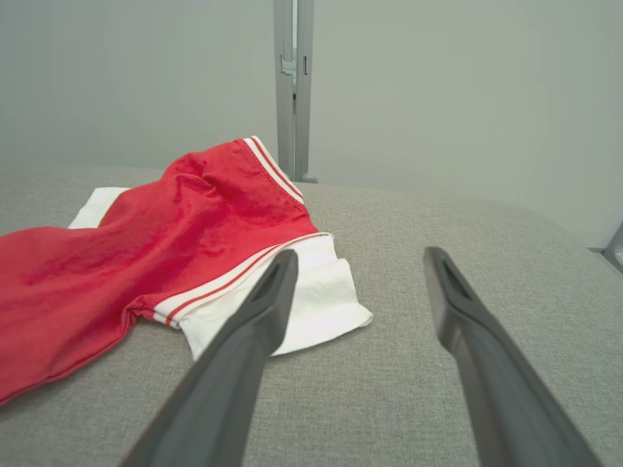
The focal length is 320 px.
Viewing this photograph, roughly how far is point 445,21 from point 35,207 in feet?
2.358

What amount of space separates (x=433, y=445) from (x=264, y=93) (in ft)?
2.261

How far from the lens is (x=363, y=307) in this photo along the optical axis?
0.816ft

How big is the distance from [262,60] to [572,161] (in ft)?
2.548

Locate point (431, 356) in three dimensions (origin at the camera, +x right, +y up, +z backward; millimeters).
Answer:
(83, -86, -214)

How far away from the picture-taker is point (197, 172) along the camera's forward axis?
317mm

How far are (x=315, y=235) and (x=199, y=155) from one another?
0.134 meters

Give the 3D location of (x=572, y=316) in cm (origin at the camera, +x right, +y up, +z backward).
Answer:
(22.8, -7.3, -25.1)

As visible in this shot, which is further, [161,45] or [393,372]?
[161,45]

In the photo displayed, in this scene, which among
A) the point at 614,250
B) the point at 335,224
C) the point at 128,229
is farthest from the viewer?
the point at 614,250

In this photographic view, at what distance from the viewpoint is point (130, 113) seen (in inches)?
28.64

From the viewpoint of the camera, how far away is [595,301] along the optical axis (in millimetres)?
270

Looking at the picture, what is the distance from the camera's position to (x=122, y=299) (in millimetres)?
220

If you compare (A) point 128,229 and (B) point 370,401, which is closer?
(B) point 370,401

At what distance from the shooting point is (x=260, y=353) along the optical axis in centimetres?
8.1

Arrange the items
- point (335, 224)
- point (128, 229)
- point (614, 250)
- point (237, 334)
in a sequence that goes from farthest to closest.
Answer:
point (614, 250)
point (335, 224)
point (128, 229)
point (237, 334)

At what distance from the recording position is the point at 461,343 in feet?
0.247

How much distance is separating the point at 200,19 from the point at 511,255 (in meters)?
0.677

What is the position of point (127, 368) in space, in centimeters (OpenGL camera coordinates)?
(-11.0, -8.2, -20.2)

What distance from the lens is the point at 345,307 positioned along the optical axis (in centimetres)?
24.0

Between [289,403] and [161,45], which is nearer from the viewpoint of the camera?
[289,403]

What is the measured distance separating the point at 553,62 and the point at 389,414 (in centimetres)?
80.3

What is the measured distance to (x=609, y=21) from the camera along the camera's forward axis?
22.44 inches
